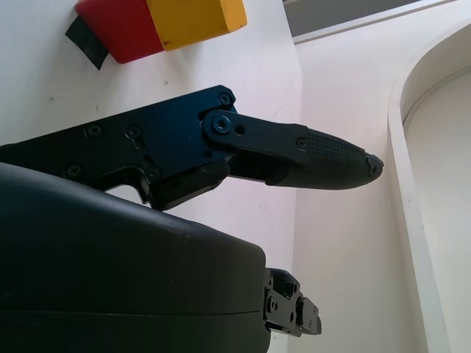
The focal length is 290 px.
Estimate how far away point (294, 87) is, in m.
0.782
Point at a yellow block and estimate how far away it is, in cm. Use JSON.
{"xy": [184, 22], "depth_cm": 19.1}
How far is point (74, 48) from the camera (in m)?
0.193
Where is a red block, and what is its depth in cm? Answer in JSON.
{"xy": [121, 23], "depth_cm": 19.8}
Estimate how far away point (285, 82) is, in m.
0.701
